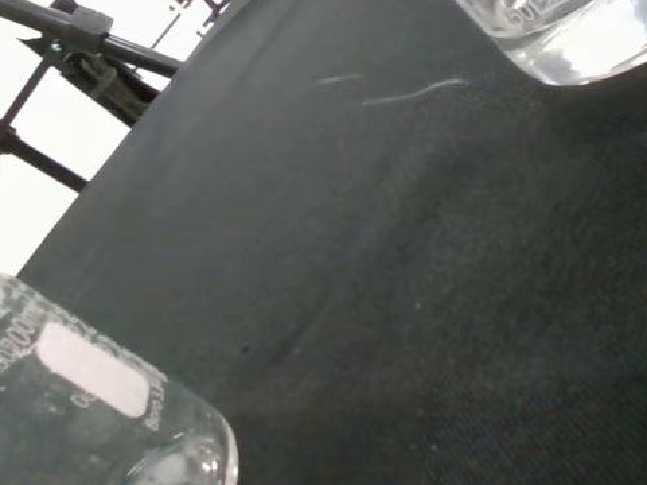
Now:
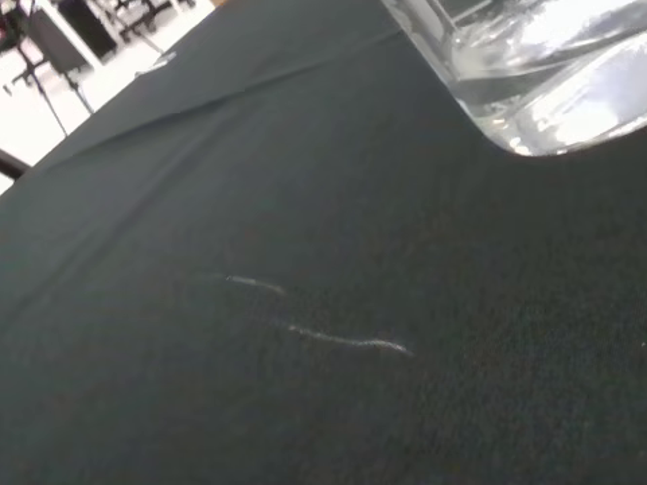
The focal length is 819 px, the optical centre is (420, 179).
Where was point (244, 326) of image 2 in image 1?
[329, 118]
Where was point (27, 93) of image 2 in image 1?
hidden
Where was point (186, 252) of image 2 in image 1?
[289, 78]
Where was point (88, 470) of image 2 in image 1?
[202, 275]
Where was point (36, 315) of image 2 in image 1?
[177, 171]
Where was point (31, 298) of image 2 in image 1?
[175, 159]
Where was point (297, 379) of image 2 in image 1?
[369, 144]
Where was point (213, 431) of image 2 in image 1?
[298, 212]
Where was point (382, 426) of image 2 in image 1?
[441, 157]
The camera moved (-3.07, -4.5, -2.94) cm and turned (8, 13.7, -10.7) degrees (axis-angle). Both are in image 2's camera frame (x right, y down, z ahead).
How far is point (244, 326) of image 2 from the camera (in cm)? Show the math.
Match in image 1: (329, 118)
Lens distortion: small
With the camera's turn undone = (329, 118) rotated by (-8, -13.7, 10.7) degrees = (126, 196)
Disparity in y = 196 - 326 = -130 px
Pixels from centre = 196 - 179 = 17 px
Depth = (focal length × move down - pixels from centre × move ahead) / disparity = (819 × (-4.5) - 17 × (-2.94)) / (-130) = (-3685.5 - (-49.98)) / (-130) = -3635.52 / (-130) = 28.0 cm
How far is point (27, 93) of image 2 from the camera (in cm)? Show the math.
Match in image 1: hidden, so can't triangulate
Depth ≈ 448.7 cm
